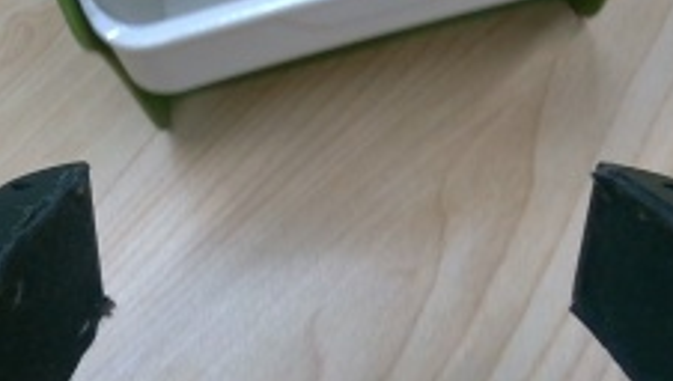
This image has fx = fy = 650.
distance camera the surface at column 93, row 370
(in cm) 17.6 centimetres
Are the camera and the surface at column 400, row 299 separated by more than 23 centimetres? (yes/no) no
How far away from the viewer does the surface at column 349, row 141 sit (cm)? 20.1 centimetres
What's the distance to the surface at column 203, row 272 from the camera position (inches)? 7.3 inches
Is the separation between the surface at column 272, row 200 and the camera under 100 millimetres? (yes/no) no
